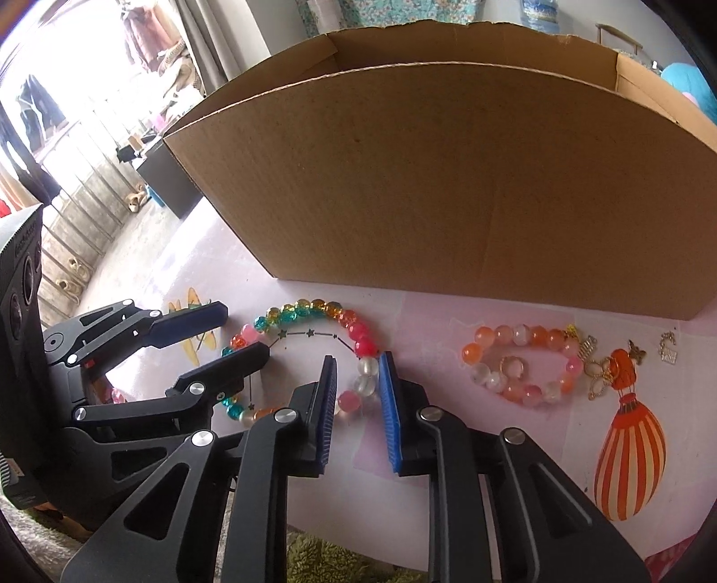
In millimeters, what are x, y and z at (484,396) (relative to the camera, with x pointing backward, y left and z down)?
(-109, -58, 45)

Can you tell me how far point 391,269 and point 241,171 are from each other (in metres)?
0.08

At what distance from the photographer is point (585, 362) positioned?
9.9 centimetres

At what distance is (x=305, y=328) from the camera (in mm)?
151

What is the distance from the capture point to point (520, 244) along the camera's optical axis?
8.3 centimetres

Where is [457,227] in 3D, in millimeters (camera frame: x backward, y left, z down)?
(-87, -34, -24)

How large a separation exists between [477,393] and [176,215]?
1.57 metres

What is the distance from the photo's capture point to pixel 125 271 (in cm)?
120.7

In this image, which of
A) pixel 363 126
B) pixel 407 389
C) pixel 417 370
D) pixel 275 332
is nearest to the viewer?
pixel 363 126

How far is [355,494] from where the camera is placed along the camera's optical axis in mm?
101

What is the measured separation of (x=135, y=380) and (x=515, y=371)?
0.27m

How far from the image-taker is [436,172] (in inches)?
2.69

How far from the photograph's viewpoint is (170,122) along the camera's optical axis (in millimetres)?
1018

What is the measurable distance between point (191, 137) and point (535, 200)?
0.11m

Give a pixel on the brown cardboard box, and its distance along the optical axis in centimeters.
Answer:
(448, 180), 6.9 centimeters

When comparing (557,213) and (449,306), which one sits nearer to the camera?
(557,213)

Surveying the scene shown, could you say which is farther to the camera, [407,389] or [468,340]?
[468,340]

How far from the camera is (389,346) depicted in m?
0.13
